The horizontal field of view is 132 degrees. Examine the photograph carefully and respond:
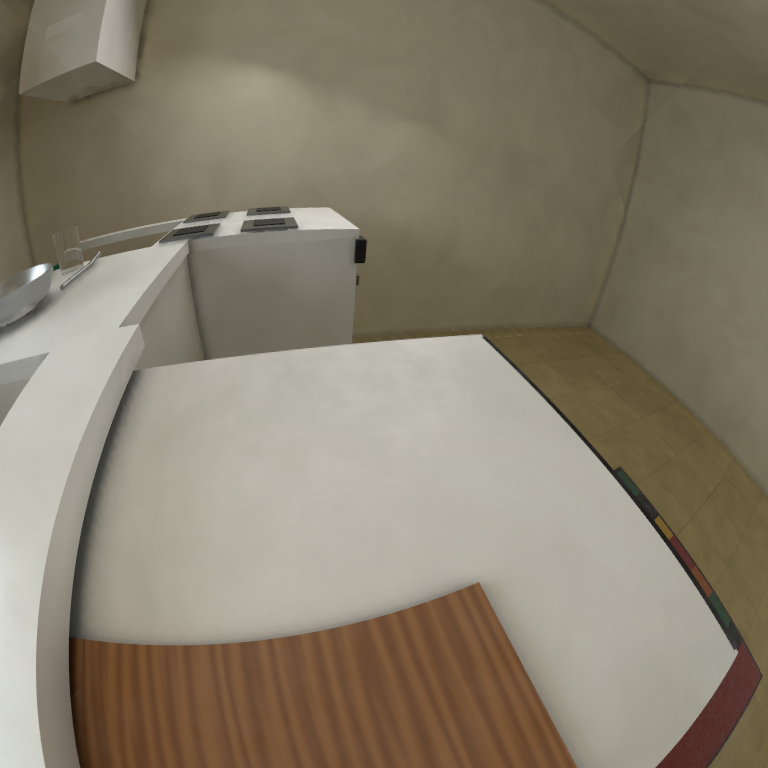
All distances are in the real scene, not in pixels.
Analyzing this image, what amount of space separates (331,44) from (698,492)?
3246mm

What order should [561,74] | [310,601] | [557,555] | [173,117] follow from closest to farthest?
1. [310,601]
2. [557,555]
3. [173,117]
4. [561,74]

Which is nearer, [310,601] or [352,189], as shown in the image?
[310,601]

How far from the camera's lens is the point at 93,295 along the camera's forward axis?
511mm

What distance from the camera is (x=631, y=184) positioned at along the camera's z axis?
208.3 centimetres

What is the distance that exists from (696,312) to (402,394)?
292.5cm

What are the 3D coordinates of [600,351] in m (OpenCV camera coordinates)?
(1.960, -0.294, 2.572)

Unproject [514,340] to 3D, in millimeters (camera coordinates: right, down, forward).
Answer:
(1033, -344, 2487)

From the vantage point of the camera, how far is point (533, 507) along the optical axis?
1.022 feet

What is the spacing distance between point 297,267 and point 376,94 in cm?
121.2

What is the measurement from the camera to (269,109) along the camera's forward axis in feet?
3.97

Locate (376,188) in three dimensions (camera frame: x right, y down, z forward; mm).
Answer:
(-42, -1107, 1666)

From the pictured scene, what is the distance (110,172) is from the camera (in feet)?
3.50

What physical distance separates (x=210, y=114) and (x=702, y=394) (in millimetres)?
3832

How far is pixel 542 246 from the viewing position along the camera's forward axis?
2248 mm

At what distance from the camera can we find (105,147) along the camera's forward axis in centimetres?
97.0

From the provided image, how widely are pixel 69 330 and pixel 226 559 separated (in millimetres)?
507

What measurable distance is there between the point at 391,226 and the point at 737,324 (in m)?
2.70

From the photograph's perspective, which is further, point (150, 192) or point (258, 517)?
point (150, 192)

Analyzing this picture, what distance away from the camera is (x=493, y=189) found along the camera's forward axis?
1.86 meters

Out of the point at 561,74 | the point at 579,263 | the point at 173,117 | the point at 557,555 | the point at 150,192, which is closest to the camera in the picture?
the point at 557,555

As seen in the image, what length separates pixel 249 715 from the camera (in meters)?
0.13

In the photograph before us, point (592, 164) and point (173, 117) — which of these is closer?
point (173, 117)
